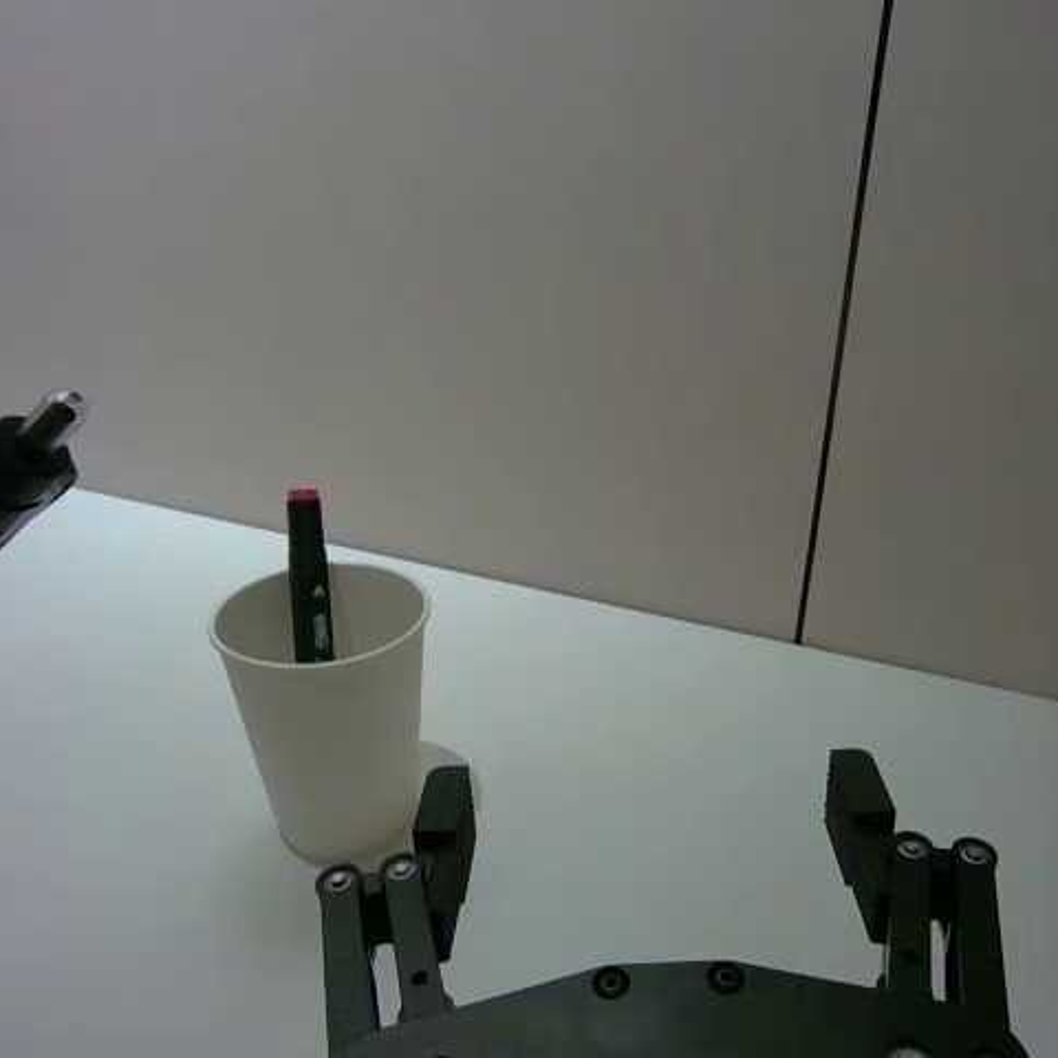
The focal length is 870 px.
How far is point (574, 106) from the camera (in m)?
0.48
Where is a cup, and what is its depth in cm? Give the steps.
Location: (329, 717)
Opposite edges: (239, 713), (419, 713)
Size in pixels = 419 - 239 = 180 px
Real size ≈ 7.3 cm
Distance from the camera = focal length · real size / size in pixels = 870 · 7.3 / 180 = 35.3 cm
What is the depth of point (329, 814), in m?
0.37
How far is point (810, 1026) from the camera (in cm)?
9.9
